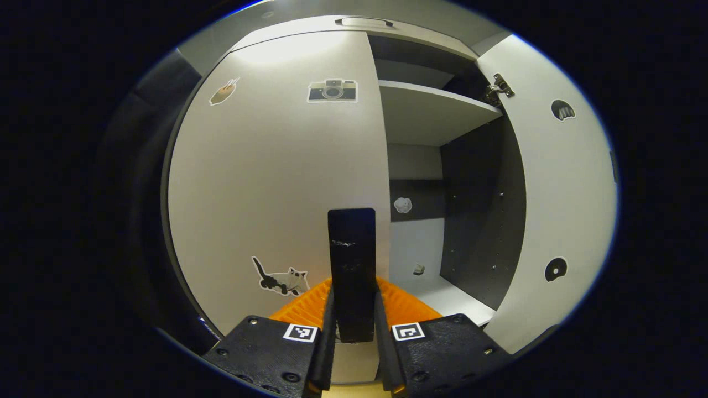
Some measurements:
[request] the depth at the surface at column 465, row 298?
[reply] ~28.9 centimetres.
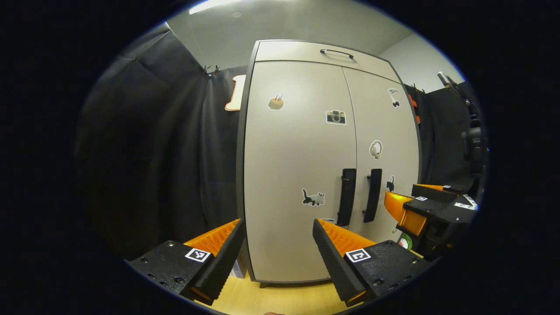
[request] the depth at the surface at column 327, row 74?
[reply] ~28.9 centimetres.
